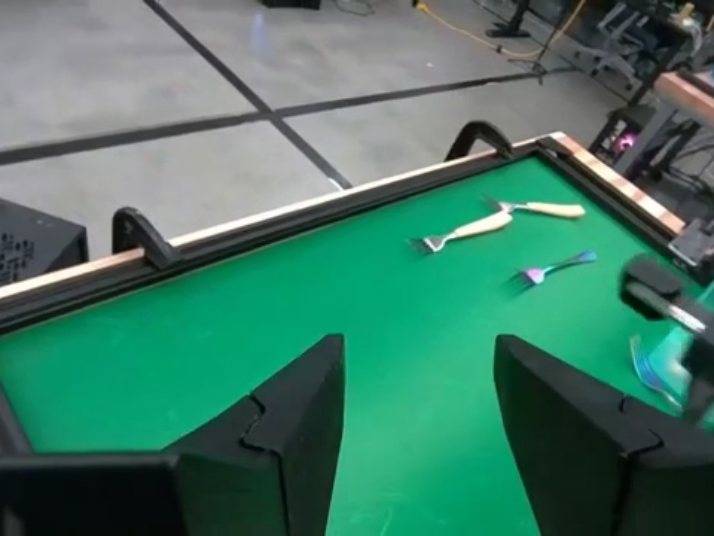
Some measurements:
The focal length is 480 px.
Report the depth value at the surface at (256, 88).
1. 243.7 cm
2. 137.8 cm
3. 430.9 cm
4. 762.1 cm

1

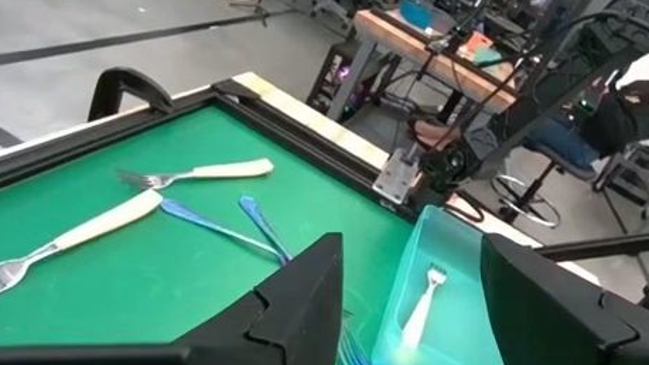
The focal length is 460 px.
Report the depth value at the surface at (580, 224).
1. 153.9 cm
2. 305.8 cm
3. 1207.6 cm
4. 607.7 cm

2

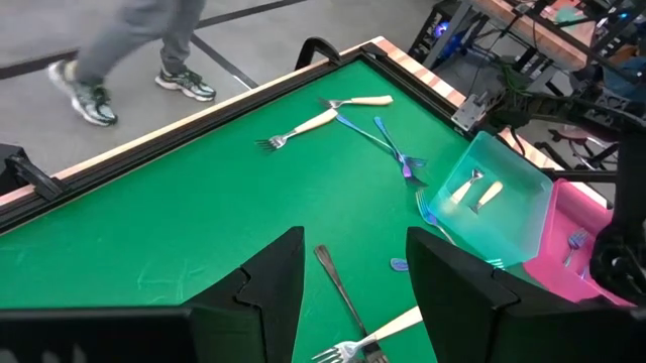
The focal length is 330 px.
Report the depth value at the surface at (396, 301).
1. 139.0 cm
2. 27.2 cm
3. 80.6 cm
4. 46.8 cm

4

